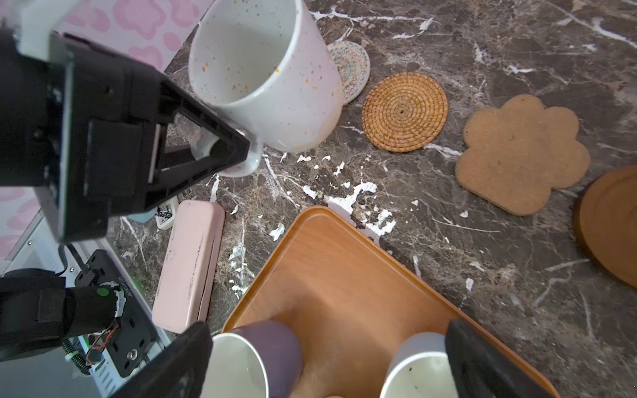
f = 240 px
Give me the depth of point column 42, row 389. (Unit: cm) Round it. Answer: 42
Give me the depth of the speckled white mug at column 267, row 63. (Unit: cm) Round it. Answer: 22
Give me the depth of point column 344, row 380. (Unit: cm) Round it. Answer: 27
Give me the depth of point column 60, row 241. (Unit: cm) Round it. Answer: 9
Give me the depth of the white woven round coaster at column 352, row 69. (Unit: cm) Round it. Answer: 35
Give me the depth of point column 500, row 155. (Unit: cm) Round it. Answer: 26
